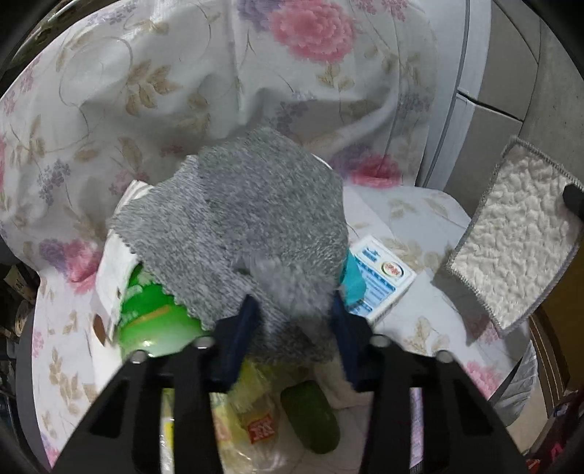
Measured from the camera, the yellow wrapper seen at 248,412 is 11 cm away.
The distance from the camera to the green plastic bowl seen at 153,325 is 10 cm.
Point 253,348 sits 11 cm from the camera.
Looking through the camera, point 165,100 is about 17 cm away.
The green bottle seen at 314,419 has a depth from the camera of 12 cm.
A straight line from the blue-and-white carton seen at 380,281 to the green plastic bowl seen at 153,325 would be 17 cm long.
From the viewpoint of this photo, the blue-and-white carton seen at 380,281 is 18 cm away.
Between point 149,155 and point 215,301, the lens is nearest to point 215,301.
